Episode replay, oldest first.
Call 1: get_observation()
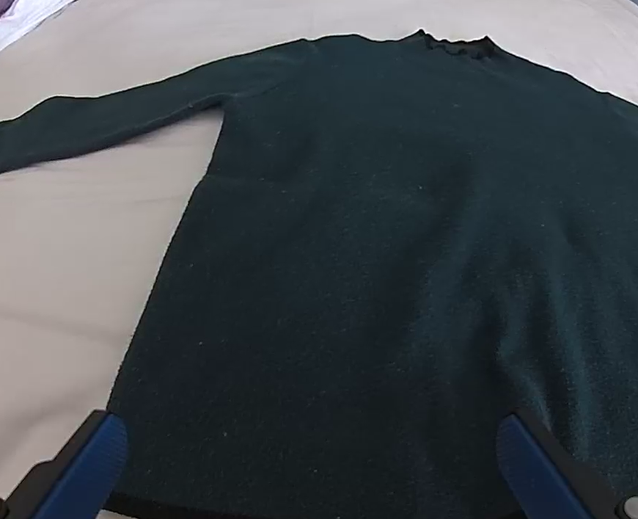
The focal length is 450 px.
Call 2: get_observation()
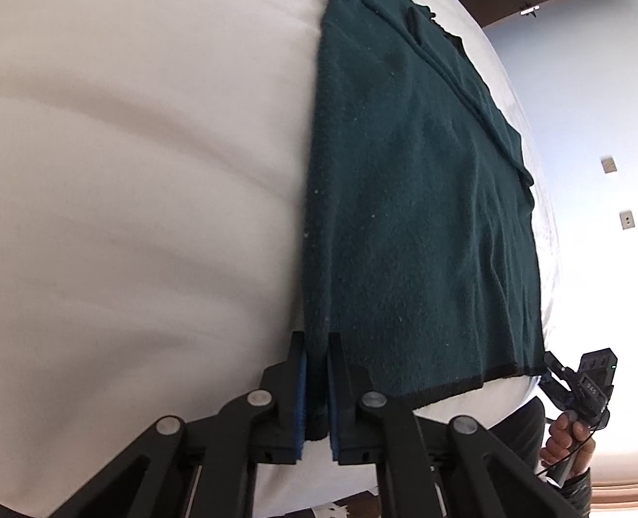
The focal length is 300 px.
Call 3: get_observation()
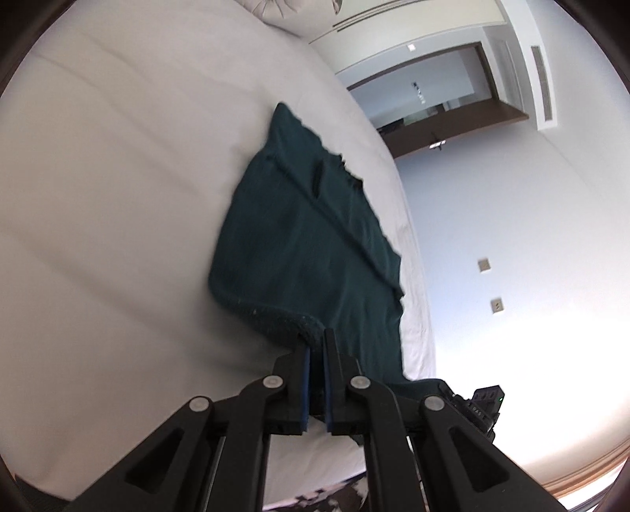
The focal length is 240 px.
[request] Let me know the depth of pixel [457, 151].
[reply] approximately 188.6 cm
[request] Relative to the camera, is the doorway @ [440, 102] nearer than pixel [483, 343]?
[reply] no
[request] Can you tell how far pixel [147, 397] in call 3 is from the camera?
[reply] approximately 11.2 cm
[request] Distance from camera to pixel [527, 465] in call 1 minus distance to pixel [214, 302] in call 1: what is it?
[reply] approximately -15.5 cm
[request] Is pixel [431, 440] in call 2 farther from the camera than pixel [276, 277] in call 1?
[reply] no
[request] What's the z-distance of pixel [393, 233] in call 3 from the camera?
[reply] approximately 75.1 cm
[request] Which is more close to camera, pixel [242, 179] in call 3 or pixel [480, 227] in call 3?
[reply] pixel [242, 179] in call 3
